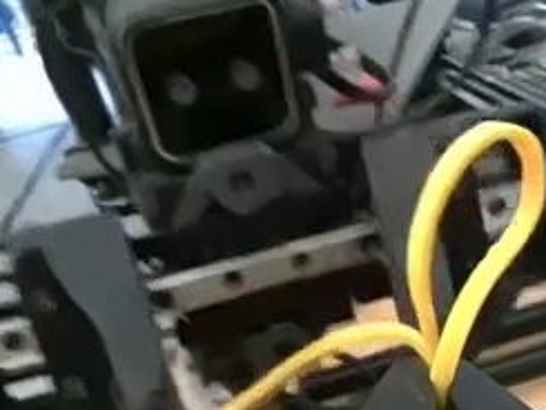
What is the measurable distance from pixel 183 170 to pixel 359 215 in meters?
0.054

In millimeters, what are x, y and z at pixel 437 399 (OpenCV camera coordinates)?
(21, 25, 88)

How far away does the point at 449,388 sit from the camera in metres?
0.091

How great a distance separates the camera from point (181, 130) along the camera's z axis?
0.726 feet

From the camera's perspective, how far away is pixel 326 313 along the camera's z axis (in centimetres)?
22.4

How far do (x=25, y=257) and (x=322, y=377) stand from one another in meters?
0.453

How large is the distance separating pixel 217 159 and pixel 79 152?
0.846 meters

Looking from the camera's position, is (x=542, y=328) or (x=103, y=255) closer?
(x=103, y=255)

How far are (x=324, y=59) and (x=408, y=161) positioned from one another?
54 mm

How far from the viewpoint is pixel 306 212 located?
0.217 m

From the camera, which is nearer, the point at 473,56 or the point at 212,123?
the point at 212,123

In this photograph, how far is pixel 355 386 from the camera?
593 millimetres

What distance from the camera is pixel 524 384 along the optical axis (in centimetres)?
55.4

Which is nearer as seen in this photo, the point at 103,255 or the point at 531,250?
the point at 103,255

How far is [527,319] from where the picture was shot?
59.3 centimetres

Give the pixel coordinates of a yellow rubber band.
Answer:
[480,210]

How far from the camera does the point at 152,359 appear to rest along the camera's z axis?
14.7cm

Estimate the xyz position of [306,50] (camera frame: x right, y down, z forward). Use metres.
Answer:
(0.011, -0.047, 0.224)
